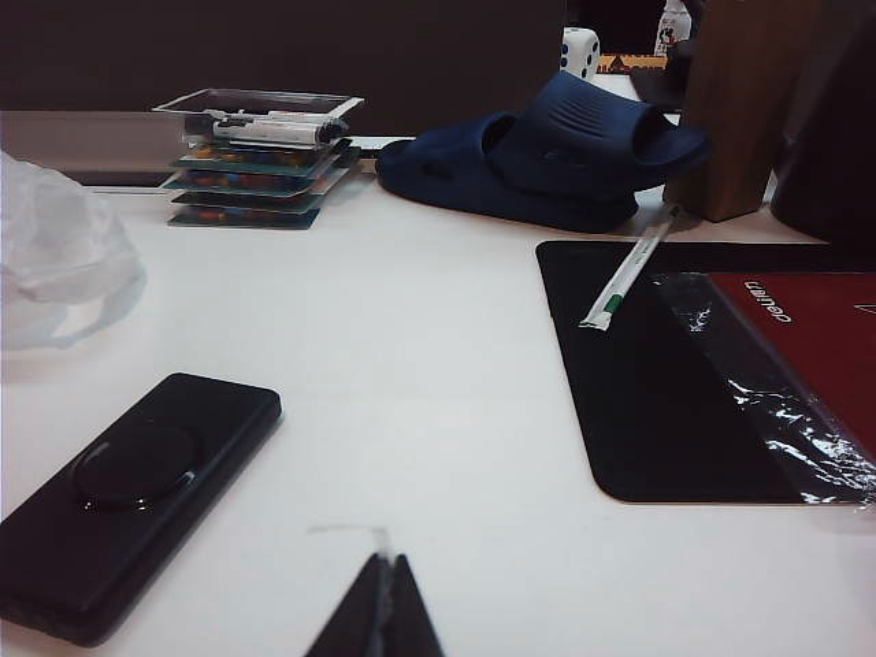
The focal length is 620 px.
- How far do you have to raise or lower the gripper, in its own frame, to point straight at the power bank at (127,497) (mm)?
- Down 119 mm
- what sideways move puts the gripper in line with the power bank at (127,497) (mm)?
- Left 128 mm
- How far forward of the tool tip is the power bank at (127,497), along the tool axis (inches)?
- Approx. 4.9 in
